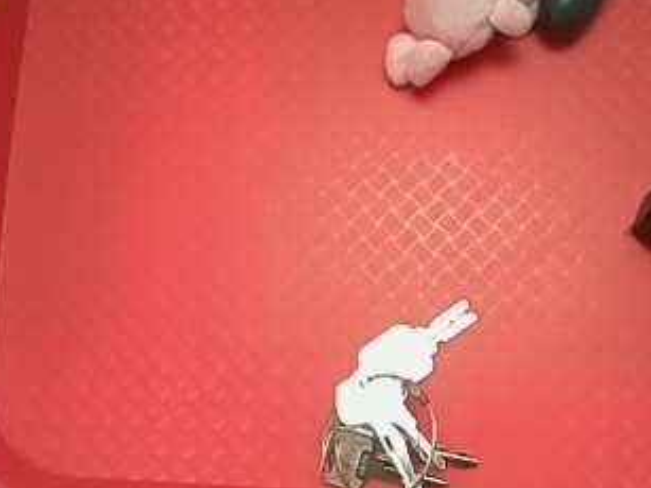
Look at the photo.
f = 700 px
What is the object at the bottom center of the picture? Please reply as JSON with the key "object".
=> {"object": "bunch of keys"}
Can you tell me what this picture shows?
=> A bunch of keys lies on a red surface with a woven-looking texture, with a pale pink lumpy object and a dark rounded object partly visible at the top.
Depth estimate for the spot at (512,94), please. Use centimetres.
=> 32.6
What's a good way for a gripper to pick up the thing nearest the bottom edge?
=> Pinch it by the metal ring.
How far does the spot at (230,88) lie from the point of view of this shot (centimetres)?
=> 33.8
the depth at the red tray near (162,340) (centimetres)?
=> 31.6
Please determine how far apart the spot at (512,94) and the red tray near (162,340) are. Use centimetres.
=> 19.5
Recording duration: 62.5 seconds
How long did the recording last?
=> The recording lasted 62.5 seconds.
